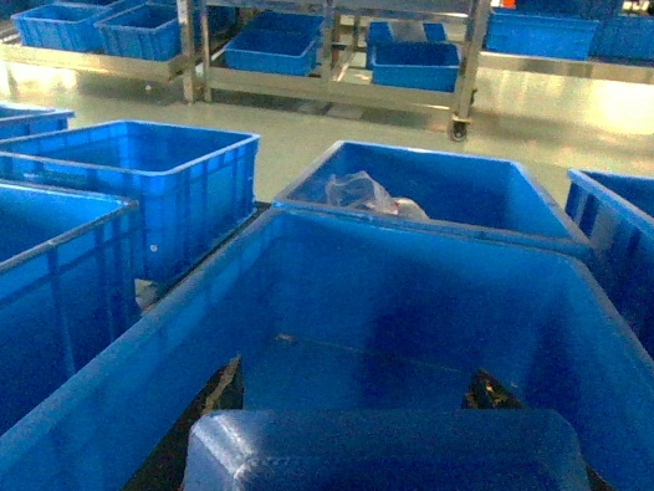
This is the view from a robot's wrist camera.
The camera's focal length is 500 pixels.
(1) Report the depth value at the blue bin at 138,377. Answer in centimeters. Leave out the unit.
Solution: 28.8
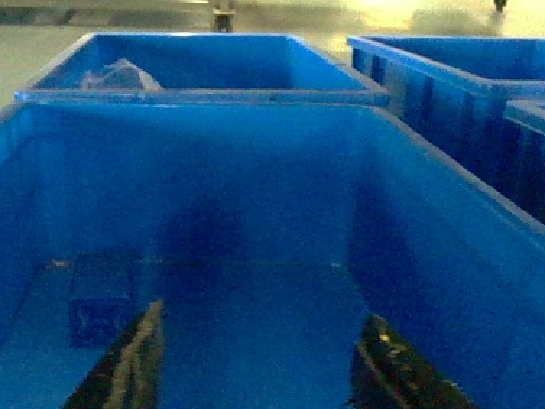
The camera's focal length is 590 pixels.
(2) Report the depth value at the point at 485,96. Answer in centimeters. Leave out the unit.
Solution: 57.7
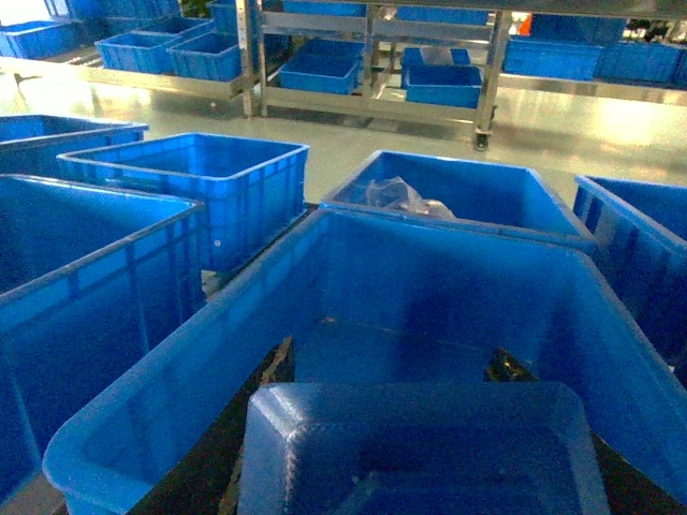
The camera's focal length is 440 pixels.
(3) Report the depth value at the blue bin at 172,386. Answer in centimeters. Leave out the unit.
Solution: 26.2
